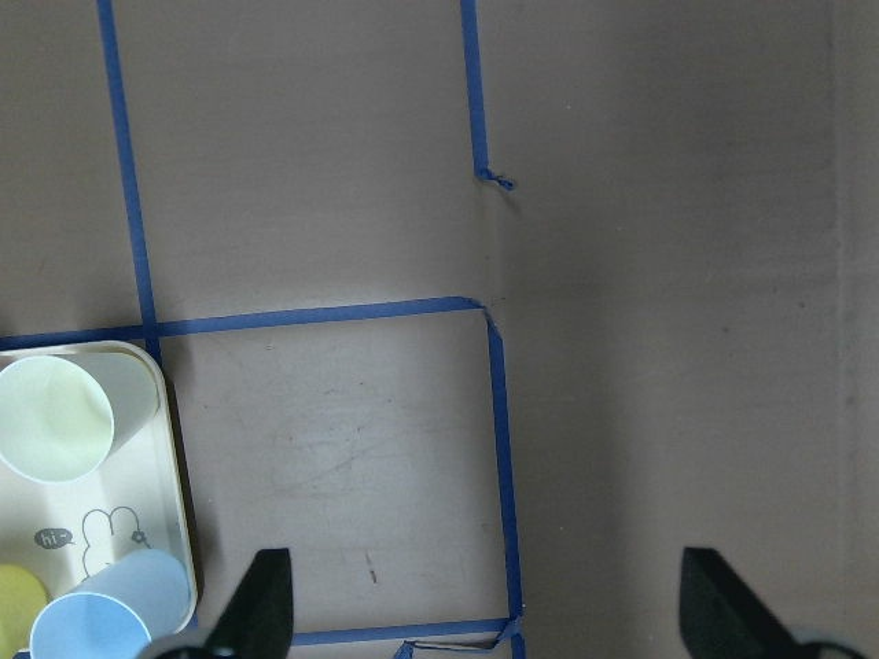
1. For the cup at 72,408, what's the left/right correction for the gripper (cm)?
27.4 centimetres left.
2. Robot self-check: advance 50 centimetres in gripper direction; still short of the cup at 72,408? Write 1 for yes and 0 for no.
0
